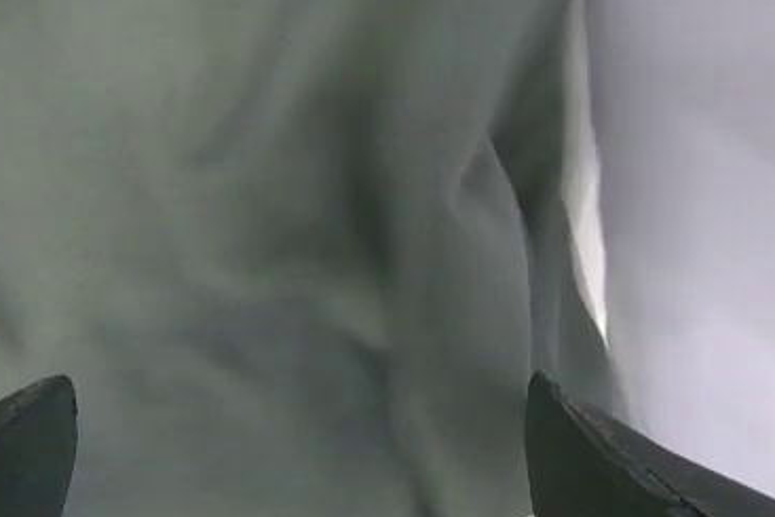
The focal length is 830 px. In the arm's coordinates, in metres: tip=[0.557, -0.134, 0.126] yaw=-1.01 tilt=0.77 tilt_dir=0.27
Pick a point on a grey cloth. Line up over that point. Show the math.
Grey cloth: pixel (178, 121)
Where the gripper would land: (229, 320)
Offset right in the picture ≈ -0.013 m
Offset up in the picture ≈ 0.053 m
Picture right, in the arm's axes = (cos(yaw), sin(yaw)) = (cos(-1.01), sin(-1.01)) = (0.532, -0.847)
Picture up, in the arm's axes = (-sin(yaw), cos(yaw)) = (0.847, 0.532)
Move = offset right · picture right + offset up · picture up = -0.013 · (0.532, -0.847) + 0.053 · (0.847, 0.532) = (0.038, 0.039) m
Target = tip + move = (0.557, -0.134) + (0.038, 0.039) = (0.595, -0.095) m
Length of the move = √(0.038² + 0.039²) = 0.054 m
Lined up already (within 0.02 m)? 0.054 ≥ 0.02, so no
